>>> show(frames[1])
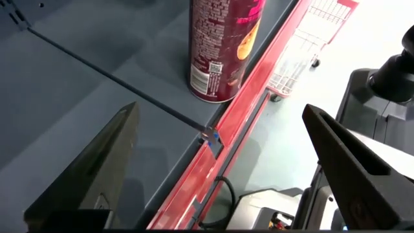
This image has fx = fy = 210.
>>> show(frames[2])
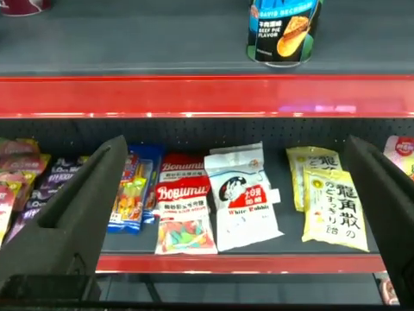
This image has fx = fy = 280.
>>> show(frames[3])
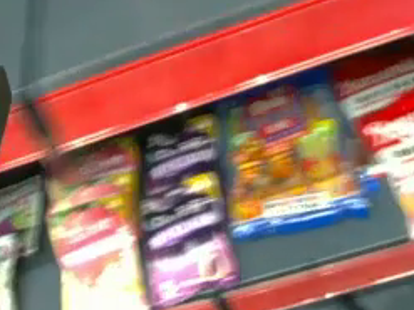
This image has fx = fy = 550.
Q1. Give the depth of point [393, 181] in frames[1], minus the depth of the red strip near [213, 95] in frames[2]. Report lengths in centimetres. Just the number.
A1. -19.1

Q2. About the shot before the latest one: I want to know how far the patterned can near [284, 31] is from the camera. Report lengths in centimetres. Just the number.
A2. 24.9

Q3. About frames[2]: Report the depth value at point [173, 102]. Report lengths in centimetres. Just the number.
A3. 27.3

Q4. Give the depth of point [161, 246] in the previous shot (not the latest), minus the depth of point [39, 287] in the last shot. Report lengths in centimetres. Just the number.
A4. -18.1

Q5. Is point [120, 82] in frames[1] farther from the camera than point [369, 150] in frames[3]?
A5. no

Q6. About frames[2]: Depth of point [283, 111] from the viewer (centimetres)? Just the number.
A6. 27.5

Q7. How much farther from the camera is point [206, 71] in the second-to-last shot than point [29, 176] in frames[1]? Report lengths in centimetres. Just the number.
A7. 7.6

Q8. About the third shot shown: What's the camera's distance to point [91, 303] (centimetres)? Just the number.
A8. 72.2

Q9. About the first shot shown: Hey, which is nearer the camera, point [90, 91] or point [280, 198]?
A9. point [90, 91]

